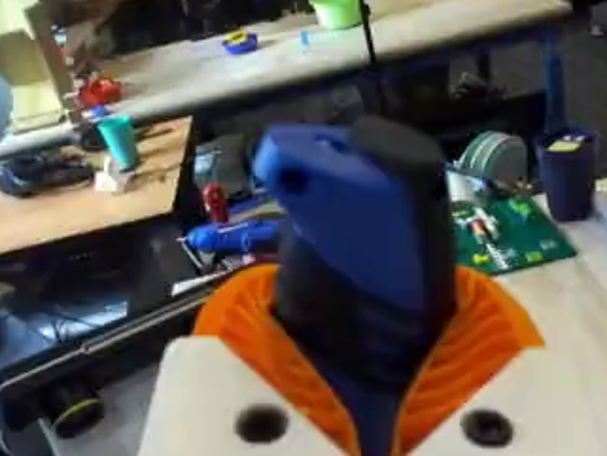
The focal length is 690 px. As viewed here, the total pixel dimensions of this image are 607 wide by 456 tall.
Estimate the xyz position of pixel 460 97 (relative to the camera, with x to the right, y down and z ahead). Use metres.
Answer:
(0.534, -0.444, 2.323)

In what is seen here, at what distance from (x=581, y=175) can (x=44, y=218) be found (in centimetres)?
117.9

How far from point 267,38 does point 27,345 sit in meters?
1.910

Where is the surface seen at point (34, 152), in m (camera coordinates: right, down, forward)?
(-0.764, -0.216, 2.043)

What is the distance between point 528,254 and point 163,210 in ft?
2.863

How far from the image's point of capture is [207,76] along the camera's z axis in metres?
2.294

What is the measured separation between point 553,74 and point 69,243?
1489 mm

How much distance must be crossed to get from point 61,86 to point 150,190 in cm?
91.9

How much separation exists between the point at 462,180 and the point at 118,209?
81.1cm

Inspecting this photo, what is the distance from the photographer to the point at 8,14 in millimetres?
2237

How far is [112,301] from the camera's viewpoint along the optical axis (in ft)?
5.116

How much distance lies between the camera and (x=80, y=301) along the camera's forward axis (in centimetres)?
159.7

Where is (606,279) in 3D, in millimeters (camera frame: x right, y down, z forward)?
(320, 54, 710)

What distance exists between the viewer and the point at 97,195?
1.607m

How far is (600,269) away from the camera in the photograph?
72.5 centimetres

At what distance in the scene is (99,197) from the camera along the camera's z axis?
5.227ft

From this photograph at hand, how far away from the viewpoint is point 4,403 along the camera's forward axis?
27.4 cm

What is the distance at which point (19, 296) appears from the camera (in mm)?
1684
